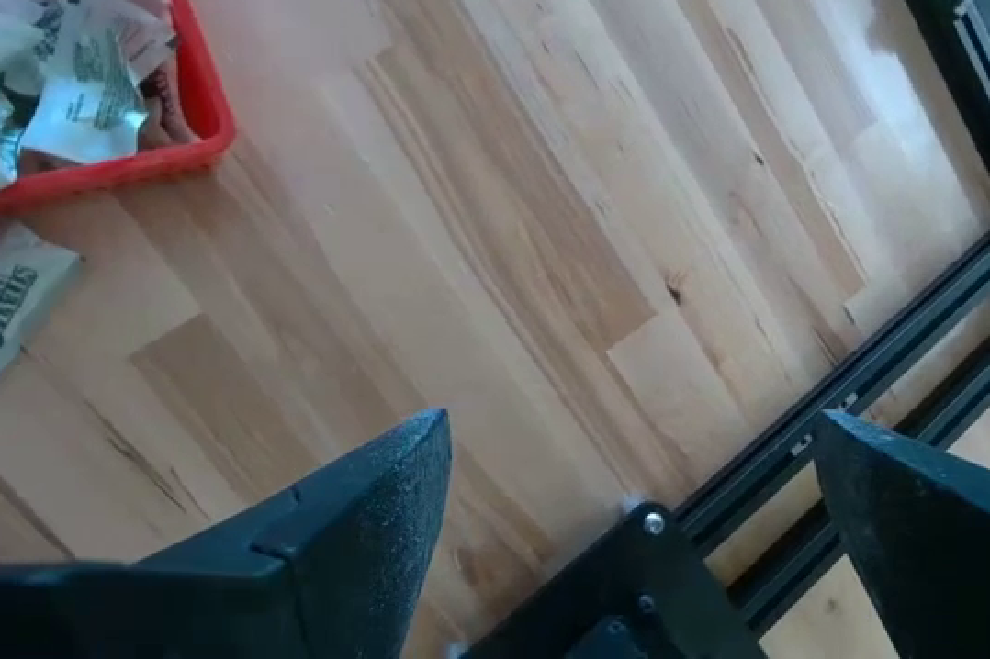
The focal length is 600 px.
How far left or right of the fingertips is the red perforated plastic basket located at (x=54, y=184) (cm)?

17.3 centimetres to the left.

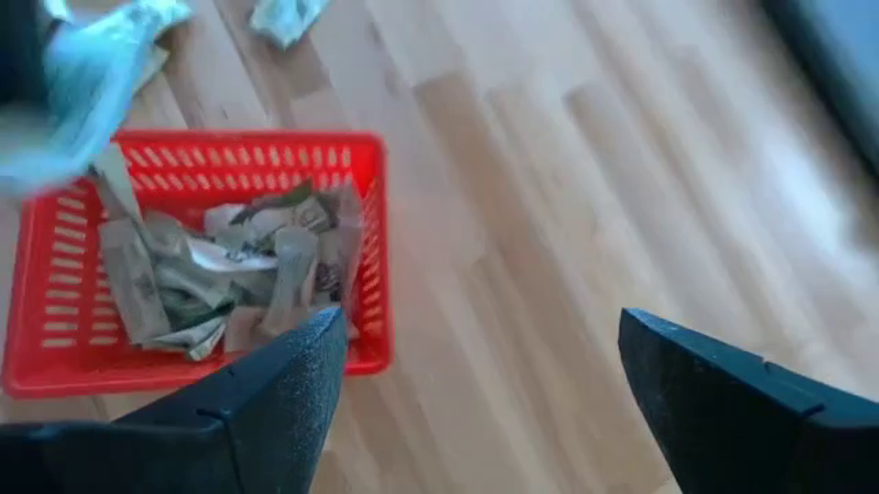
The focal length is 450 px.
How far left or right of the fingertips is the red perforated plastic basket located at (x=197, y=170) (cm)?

13.9 centimetres to the left.

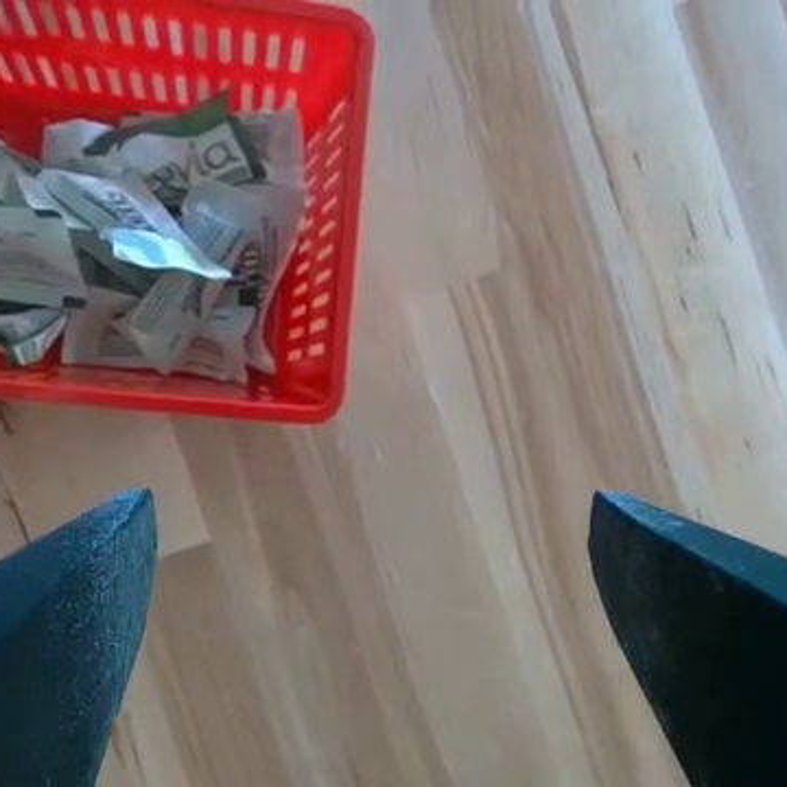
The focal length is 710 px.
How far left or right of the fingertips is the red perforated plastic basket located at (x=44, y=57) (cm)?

9.3 centimetres to the left.

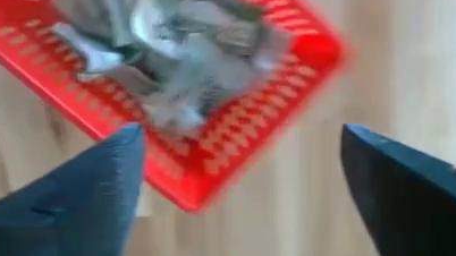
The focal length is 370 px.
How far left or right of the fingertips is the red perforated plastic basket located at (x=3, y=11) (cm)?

11.6 centimetres to the left.

